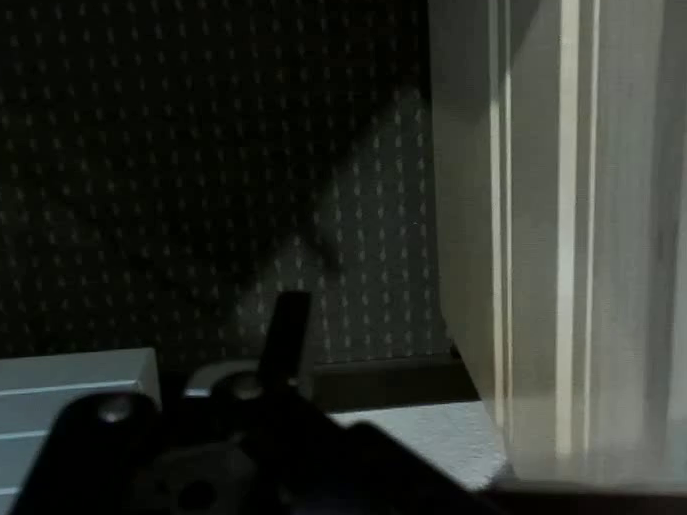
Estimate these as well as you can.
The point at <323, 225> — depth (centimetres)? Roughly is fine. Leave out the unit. 88
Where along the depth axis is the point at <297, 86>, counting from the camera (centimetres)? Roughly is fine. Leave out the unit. 83
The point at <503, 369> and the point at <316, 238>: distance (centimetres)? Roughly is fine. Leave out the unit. 39
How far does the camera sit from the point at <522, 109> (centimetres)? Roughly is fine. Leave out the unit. 43
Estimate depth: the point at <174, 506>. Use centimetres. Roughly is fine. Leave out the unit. 12
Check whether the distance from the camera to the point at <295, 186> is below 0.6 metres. no
